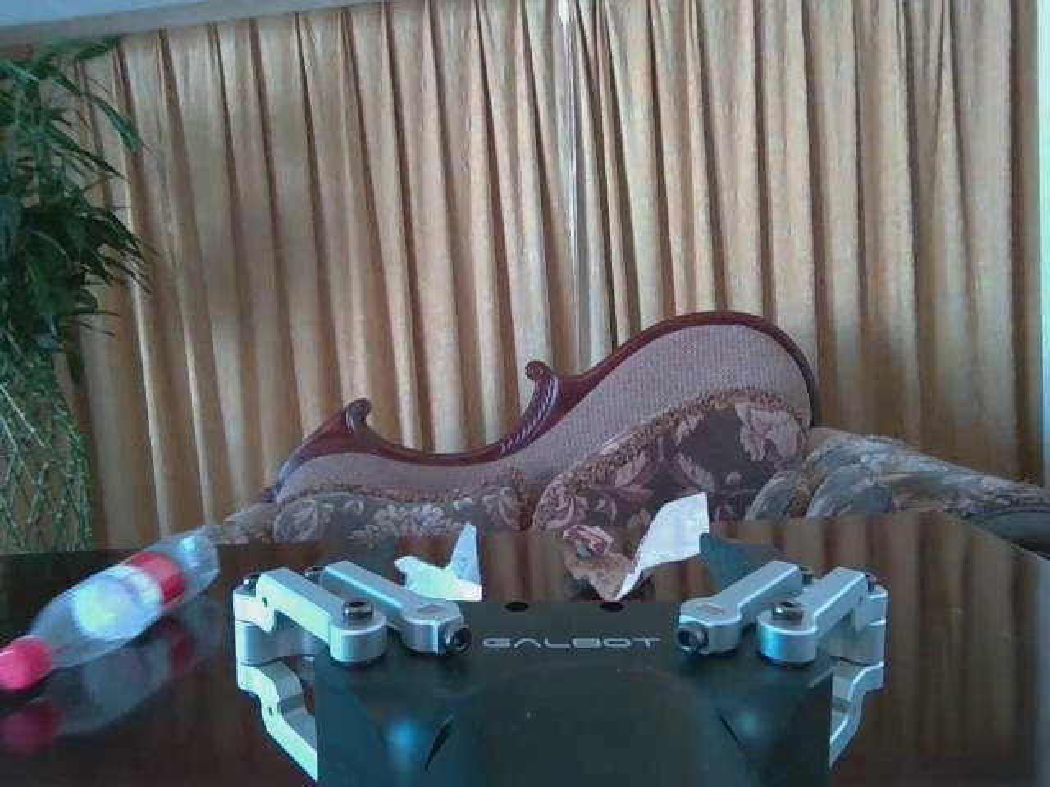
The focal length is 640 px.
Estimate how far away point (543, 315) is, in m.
2.418
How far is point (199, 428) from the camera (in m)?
2.581
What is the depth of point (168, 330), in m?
2.581
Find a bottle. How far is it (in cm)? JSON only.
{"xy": [107, 605], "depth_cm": 51.3}
